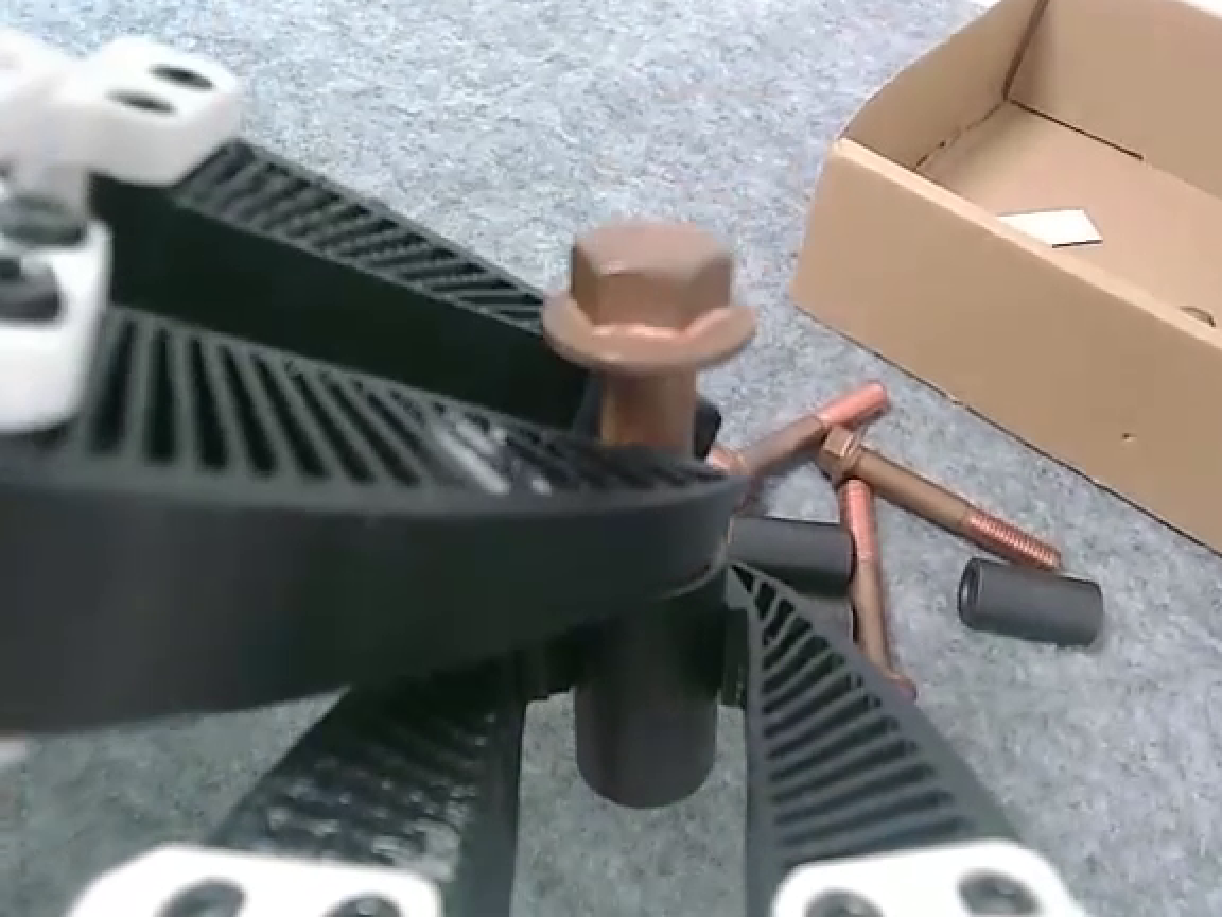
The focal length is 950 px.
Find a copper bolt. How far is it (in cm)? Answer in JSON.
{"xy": [845, 459], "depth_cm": 28.0}
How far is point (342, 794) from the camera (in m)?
0.08
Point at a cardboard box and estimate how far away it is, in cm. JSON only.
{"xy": [1100, 98], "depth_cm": 41.2}
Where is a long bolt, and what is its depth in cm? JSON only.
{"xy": [860, 406], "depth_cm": 30.4}
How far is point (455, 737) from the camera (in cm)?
9.1
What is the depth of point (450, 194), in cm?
35.4
